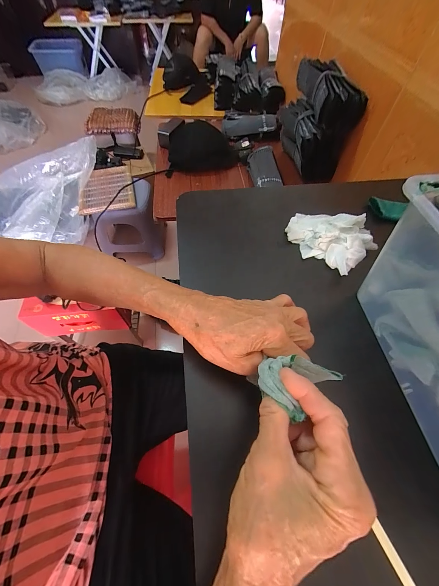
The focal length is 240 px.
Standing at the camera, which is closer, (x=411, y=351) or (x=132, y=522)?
(x=411, y=351)

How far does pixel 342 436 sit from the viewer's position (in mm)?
141

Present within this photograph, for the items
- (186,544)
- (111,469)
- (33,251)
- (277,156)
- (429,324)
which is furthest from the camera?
(277,156)

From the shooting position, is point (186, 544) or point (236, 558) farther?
point (186, 544)

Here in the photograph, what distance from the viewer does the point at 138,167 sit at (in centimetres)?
140.2

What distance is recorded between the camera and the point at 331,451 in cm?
14.1

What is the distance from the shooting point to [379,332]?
266 mm

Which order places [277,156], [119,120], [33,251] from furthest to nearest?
1. [119,120]
2. [277,156]
3. [33,251]

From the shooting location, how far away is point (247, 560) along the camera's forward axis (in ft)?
0.412

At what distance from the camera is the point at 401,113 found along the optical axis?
0.507 meters

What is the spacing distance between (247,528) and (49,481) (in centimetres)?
22.8

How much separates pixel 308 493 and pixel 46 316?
2.723 ft

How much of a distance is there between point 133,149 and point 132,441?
1.587 metres

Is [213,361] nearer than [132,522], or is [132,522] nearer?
[213,361]

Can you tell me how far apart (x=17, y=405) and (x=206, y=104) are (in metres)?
1.462

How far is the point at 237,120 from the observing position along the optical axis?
927 millimetres

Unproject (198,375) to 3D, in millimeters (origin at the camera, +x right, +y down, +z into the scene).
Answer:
(-28, 110, 316)

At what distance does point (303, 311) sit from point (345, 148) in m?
0.663

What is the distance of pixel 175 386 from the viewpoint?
0.455 meters

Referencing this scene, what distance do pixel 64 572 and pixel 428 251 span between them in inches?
18.97

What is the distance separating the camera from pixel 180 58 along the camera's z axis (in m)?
1.200

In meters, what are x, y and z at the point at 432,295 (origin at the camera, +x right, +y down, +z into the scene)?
(0.177, 0.002, 0.198)

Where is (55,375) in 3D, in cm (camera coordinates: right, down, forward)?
(-20.5, 10.3, 29.8)
